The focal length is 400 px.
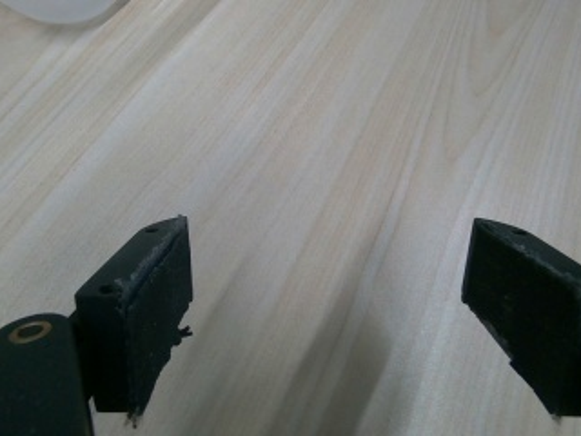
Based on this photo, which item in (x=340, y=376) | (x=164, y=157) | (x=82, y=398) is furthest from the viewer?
(x=164, y=157)

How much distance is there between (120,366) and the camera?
6.6 centimetres

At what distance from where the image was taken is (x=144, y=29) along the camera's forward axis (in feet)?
0.54

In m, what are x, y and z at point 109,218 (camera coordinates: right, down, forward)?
(-0.060, 0.000, 0.131)

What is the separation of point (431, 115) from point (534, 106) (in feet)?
0.17

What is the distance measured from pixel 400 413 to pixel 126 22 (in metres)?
0.18

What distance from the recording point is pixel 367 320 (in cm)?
12.9

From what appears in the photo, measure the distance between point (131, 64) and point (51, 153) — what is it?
0.05 m

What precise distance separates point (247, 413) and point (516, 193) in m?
0.13

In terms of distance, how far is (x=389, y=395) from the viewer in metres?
0.12

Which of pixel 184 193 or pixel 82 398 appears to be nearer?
pixel 82 398

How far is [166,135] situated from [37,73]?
55 mm

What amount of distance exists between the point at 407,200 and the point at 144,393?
11.1 cm

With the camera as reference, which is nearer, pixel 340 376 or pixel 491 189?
pixel 340 376

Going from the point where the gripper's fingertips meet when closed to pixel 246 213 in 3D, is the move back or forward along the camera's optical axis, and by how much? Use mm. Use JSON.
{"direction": "forward", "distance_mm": 24}

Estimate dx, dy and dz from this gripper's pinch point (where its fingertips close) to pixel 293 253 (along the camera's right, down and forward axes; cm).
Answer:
(-1.0, 0.4, 2.1)

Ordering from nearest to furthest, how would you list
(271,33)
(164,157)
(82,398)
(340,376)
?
(82,398) < (340,376) < (164,157) < (271,33)

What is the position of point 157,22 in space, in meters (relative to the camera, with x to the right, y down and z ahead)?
(-0.056, -0.082, 0.166)

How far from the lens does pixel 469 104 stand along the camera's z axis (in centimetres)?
17.0

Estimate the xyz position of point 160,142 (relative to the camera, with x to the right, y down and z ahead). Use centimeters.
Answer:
(-4.7, -2.8, 14.4)

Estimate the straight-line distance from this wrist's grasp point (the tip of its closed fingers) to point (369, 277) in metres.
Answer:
0.03

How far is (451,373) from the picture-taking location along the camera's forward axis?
12.5 cm

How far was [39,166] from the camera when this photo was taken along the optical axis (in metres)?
0.14

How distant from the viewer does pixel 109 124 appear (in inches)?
5.69

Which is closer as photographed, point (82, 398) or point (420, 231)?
point (82, 398)

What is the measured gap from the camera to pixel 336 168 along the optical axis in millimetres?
149

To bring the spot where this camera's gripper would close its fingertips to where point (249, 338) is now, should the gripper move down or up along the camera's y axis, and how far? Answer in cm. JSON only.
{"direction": "down", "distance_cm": 3.0}
